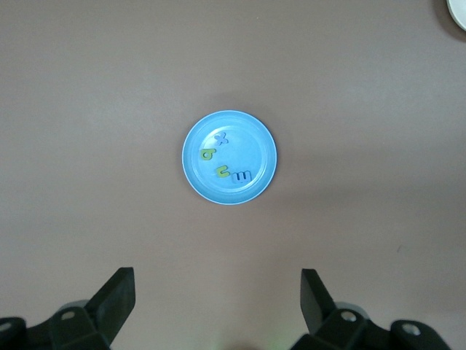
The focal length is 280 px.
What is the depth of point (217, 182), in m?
0.623
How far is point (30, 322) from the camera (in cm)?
68.7
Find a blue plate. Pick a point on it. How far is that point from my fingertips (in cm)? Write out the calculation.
Where the fingertips would meet: at (217, 285), depth ≈ 16.4 cm
Blue plate: at (228, 149), depth ≈ 61.2 cm
Forward = object depth − fingertip depth = 61.2 − 16.4 = 44.8 cm
Right of the fingertips ≈ -0.3 cm
Down from the fingertips ≈ -12.5 cm
Total distance = √(forward² + right² + down²) = √(44.8² + (-0.3)² + (-12.5)²) = 46.5 cm
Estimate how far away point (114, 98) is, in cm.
59.7
